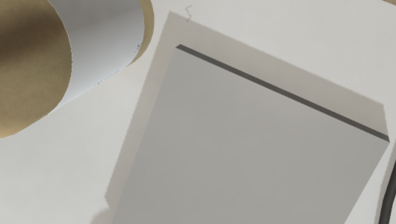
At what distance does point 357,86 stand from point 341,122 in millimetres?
19

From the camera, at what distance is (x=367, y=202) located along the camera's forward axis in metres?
0.270

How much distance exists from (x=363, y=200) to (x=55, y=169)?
16.7 centimetres

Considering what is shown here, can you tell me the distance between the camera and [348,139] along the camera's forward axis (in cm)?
25.4

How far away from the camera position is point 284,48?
10.14 inches

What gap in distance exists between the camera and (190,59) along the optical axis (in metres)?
0.261

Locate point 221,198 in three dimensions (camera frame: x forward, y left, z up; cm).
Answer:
(27.9, -1.2, -4.5)

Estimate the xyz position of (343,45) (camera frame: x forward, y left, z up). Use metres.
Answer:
(0.251, -0.068, 0.031)

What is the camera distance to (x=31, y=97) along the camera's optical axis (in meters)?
0.171

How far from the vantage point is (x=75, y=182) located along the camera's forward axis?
0.308m

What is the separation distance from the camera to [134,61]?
0.269m

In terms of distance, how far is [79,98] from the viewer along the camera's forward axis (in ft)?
0.956

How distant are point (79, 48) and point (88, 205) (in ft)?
0.467

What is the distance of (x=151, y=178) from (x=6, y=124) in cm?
12.1

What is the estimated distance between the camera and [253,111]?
0.261m

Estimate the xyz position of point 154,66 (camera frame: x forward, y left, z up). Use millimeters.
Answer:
(276, 22, 23)
